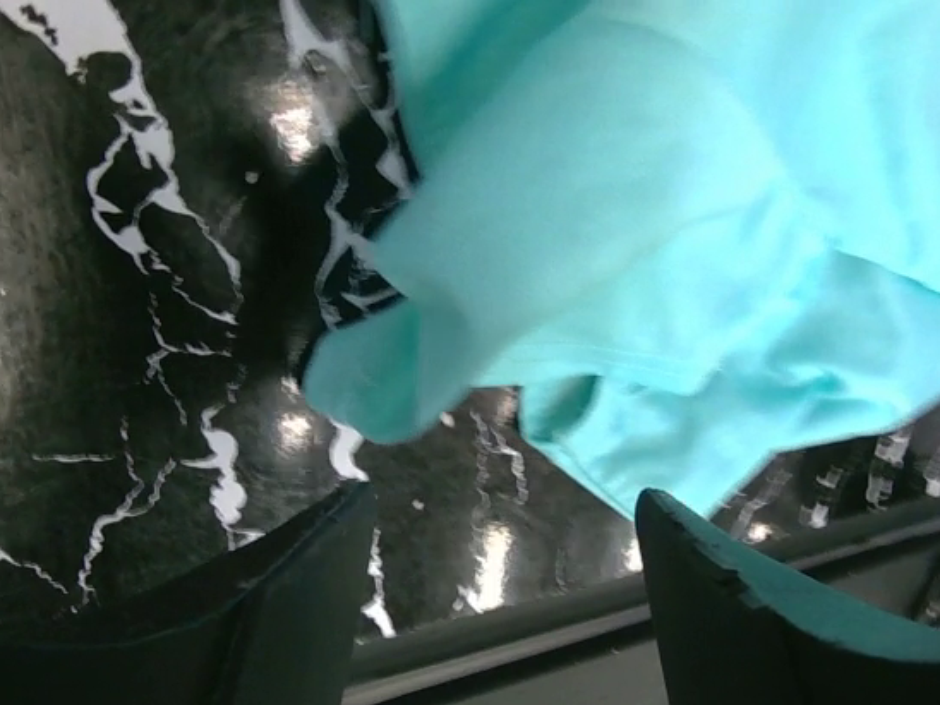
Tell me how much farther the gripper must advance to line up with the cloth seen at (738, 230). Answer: 3.3 inches
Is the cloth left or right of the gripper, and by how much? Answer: 2.6 inches to the right
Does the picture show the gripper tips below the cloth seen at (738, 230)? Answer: yes
